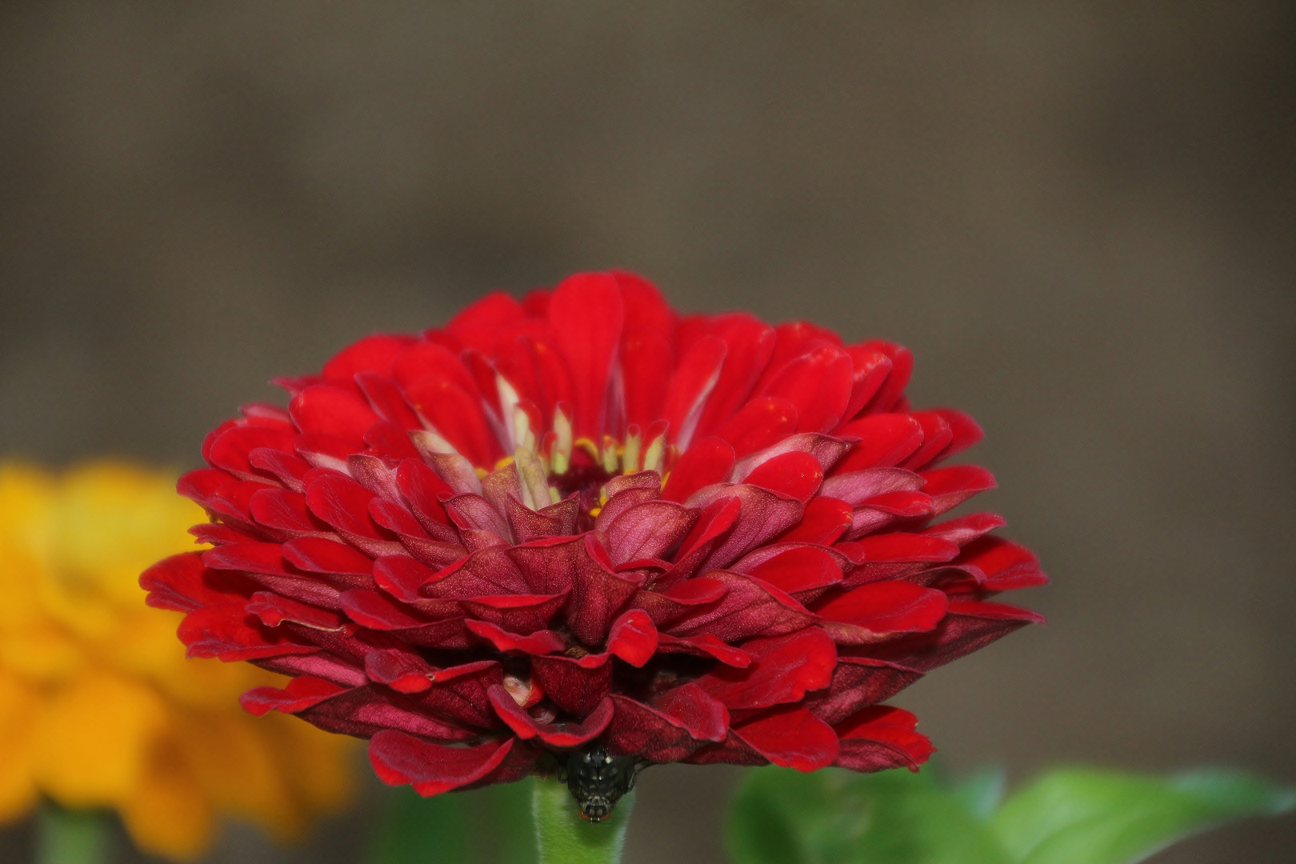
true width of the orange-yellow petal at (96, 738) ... 0.014 meters
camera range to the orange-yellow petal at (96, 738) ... 0.195 meters
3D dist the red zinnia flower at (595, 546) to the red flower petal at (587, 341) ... 0.051 meters
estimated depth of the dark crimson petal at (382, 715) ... 0.154 meters
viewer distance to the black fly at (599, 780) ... 0.157 meters
